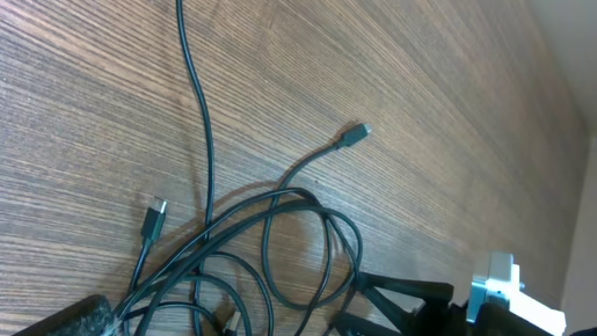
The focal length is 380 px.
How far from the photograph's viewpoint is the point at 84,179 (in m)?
0.187

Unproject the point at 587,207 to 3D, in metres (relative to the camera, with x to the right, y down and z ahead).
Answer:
(0.656, 0.091, 0.842)

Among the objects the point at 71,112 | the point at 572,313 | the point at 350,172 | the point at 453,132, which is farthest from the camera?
the point at 572,313

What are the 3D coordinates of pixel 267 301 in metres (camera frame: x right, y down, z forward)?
(-0.022, 0.096, 0.264)

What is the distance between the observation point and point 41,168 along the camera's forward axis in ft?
0.574

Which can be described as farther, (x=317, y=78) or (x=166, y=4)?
(x=317, y=78)

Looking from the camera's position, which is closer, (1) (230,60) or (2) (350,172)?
(1) (230,60)

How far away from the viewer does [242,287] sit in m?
0.254

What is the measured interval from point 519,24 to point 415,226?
359 mm

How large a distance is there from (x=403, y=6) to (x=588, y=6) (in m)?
0.372

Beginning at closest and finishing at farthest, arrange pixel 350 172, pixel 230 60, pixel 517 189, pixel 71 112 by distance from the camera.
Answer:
pixel 71 112 < pixel 230 60 < pixel 350 172 < pixel 517 189

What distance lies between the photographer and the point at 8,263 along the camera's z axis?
0.168m

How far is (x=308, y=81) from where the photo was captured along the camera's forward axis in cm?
28.3

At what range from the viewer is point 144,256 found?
0.206 metres

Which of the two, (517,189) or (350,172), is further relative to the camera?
(517,189)

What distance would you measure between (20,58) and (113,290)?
0.397 ft

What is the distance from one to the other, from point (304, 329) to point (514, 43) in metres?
0.489

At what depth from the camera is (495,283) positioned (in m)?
0.225

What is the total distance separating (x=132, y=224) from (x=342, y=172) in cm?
17.0

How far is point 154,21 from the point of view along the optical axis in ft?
0.677

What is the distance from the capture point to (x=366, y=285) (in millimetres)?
324

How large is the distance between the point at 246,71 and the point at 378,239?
200mm

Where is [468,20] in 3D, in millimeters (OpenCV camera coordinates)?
(197, -170, 439)
